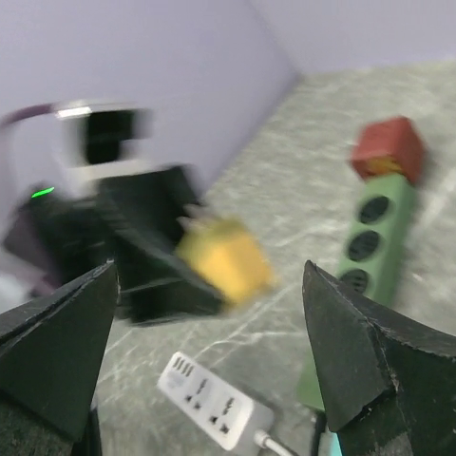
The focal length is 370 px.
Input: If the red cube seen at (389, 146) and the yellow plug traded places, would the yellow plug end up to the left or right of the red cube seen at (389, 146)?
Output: right
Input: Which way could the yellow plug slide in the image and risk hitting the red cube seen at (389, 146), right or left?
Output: right
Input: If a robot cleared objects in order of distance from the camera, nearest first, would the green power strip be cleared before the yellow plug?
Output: no
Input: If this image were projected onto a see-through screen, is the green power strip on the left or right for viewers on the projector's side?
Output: right
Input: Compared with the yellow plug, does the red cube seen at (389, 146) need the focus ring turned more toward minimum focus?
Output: no
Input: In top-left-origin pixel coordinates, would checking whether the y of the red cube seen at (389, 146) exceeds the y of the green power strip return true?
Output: no
